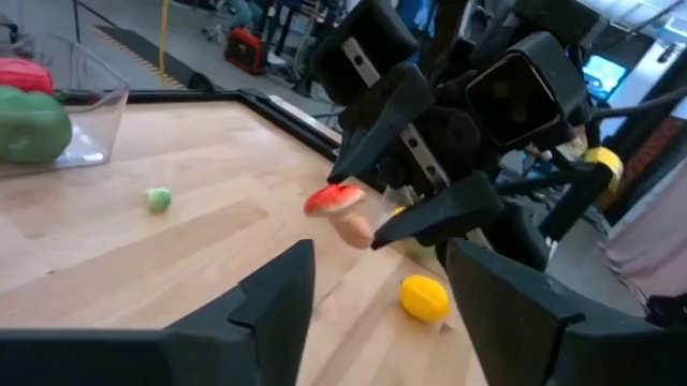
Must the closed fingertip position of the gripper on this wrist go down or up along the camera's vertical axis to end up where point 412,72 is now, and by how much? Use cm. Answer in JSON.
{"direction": "up", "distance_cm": 8.6}

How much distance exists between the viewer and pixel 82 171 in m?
0.428

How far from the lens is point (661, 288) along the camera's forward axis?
10.307ft

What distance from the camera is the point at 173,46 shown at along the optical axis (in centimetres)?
383.7

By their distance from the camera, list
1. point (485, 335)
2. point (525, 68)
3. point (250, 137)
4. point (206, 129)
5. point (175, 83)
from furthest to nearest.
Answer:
point (175, 83), point (250, 137), point (206, 129), point (525, 68), point (485, 335)

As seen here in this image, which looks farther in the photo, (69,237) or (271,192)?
(271,192)

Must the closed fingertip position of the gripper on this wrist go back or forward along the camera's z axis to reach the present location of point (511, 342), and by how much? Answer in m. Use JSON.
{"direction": "back", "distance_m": 0.039}

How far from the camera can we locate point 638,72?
363.9cm

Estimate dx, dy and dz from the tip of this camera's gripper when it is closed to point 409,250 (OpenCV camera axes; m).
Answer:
(0.098, 0.074, 0.488)

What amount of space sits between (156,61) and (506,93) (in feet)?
12.282

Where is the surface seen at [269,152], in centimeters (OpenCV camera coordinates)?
(-15.2, -8.7, 69.2)

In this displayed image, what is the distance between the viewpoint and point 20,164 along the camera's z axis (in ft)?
1.245

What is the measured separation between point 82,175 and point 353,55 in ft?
1.298

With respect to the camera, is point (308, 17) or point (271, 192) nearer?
point (271, 192)

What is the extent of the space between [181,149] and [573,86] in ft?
1.788

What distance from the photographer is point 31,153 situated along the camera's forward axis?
0.380m

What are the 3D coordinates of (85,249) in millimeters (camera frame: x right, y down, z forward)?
(-258, 52, 340)

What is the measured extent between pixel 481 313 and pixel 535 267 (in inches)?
5.77

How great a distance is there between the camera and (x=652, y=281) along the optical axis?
3.250 metres

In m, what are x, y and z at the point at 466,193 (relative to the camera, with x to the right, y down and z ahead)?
(0.065, -0.002, 0.189)

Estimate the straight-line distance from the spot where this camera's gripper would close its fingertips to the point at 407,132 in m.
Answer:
0.125

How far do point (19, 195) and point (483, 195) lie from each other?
1.474 feet

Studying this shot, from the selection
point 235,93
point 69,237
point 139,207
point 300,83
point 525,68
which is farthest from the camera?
point 300,83

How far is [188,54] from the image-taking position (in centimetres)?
381.1

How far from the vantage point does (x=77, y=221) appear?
1.190 ft

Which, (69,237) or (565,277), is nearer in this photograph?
(69,237)

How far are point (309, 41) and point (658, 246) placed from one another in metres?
4.470
